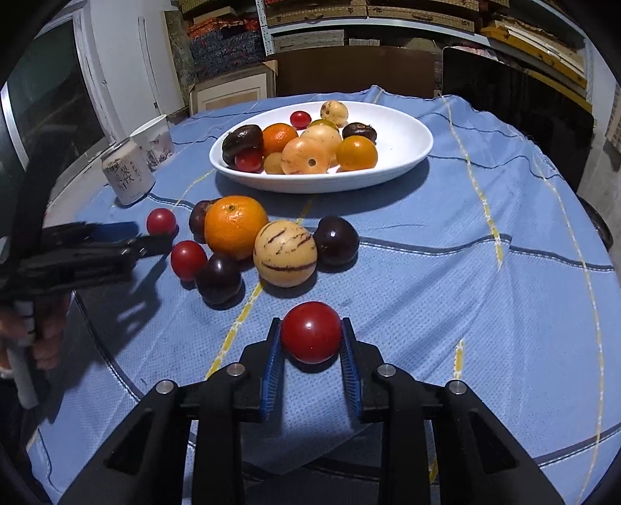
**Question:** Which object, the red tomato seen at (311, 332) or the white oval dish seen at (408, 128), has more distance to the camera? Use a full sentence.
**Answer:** Of the red tomato seen at (311, 332) and the white oval dish seen at (408, 128), the one sitting further away is the white oval dish.

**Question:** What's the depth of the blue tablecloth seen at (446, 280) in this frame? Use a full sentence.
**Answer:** Relative to the camera, the blue tablecloth seen at (446, 280) sits at a depth of 129 mm.

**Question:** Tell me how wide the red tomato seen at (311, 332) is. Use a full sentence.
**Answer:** The real width of the red tomato seen at (311, 332) is roughly 29 mm.

